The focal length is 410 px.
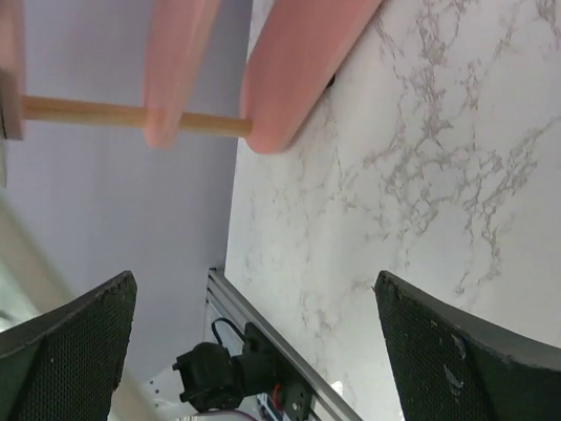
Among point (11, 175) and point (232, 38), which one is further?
point (232, 38)

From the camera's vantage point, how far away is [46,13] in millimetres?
627

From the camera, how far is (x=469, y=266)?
14.12 inches

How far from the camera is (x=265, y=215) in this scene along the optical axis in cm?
67.5

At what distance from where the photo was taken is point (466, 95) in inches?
14.29

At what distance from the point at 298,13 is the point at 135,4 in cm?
32.0

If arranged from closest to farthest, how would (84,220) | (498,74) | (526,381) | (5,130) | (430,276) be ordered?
(526,381)
(498,74)
(430,276)
(5,130)
(84,220)

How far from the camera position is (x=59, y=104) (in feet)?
1.666

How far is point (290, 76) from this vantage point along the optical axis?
55.3 centimetres

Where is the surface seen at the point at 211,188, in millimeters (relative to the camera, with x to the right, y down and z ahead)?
(-143, -45, 843)

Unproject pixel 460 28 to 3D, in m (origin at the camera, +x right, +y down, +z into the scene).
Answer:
(0.157, -0.158, 0.368)

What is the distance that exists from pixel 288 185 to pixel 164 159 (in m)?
0.293

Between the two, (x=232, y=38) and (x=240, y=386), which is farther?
(x=232, y=38)

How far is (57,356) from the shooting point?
0.087 metres

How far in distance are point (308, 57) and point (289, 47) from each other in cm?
5.3

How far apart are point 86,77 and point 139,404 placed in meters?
0.627

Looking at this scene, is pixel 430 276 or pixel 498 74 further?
pixel 430 276

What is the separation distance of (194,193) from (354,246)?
43.7 centimetres

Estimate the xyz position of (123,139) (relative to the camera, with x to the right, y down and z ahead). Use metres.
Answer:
(-0.285, -0.129, 0.730)

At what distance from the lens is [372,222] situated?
461 mm

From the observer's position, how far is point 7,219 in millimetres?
163

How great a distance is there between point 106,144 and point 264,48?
328 millimetres

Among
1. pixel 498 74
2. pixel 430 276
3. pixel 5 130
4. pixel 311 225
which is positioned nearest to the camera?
pixel 498 74
